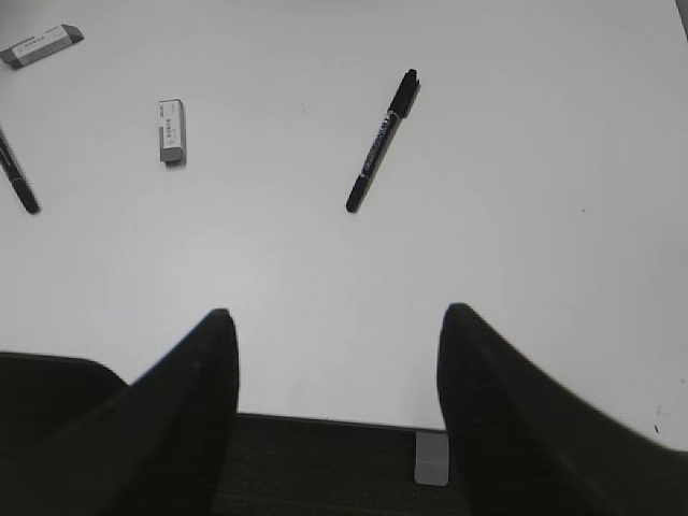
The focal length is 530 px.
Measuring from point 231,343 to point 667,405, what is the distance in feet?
0.99

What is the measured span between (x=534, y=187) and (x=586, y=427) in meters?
0.33

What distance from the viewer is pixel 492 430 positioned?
8.8cm

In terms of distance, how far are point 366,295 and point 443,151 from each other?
12.9 cm

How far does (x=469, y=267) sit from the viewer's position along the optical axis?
0.35m

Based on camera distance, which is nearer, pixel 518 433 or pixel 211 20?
pixel 518 433

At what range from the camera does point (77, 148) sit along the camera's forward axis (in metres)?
0.39

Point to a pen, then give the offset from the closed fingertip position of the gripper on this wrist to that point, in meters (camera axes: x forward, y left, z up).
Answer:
(384, 140), offset (0.268, -0.029, 0.097)

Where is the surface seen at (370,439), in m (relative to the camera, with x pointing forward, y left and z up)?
(0.850, -0.039, -0.323)

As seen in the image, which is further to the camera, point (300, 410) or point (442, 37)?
point (442, 37)

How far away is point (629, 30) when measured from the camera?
17.83 inches

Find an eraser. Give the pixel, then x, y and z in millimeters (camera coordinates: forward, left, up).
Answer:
(171,131), at (389, 128, 78)

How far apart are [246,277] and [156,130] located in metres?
0.14

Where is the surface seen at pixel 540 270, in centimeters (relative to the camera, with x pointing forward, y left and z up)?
(35.0, -12.8, -2.2)

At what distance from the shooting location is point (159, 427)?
0.243ft

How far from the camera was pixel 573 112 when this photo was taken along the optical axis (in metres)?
0.41

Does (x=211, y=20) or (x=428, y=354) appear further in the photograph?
(x=211, y=20)

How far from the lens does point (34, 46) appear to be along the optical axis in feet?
1.40

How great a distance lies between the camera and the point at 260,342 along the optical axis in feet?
1.07
